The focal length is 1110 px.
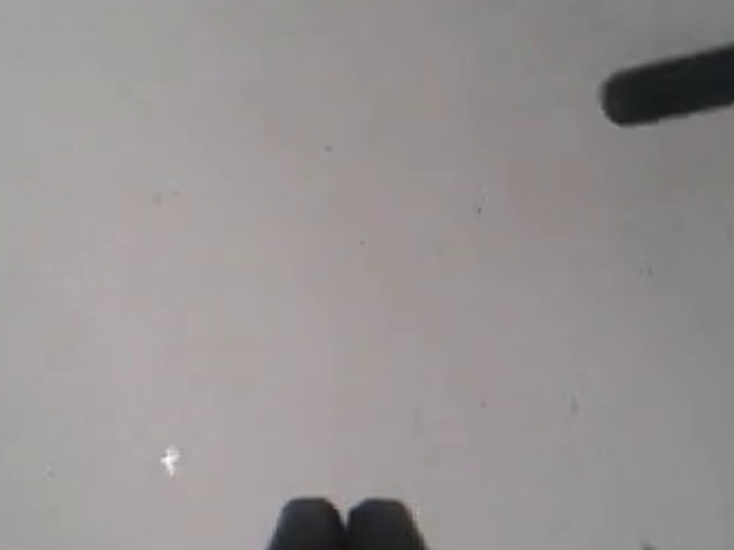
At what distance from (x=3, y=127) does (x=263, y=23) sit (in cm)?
5.1

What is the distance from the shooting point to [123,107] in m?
0.199

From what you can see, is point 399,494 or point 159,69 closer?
point 159,69

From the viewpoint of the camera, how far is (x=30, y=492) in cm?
22.3

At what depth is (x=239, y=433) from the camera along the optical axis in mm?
219

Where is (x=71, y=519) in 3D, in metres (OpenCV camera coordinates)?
(-0.060, 0.050, 0.225)

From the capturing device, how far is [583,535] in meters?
0.225

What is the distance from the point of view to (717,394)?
0.215 meters

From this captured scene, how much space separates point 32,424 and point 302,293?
0.061 metres

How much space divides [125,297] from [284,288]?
3.0 centimetres

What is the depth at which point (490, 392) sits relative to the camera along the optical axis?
216 millimetres

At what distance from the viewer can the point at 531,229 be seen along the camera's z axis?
0.205 metres

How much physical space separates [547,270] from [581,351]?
0.018 meters

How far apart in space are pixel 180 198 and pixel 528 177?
6.4cm

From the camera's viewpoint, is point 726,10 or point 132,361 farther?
point 132,361

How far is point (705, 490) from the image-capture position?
0.222 metres

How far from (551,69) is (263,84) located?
0.050 metres

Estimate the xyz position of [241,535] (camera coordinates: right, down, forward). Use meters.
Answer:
(-0.026, 0.053, 0.225)

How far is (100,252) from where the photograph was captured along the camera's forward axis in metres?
0.208

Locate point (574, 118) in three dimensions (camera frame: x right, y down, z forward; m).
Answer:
(0.036, -0.028, 0.198)
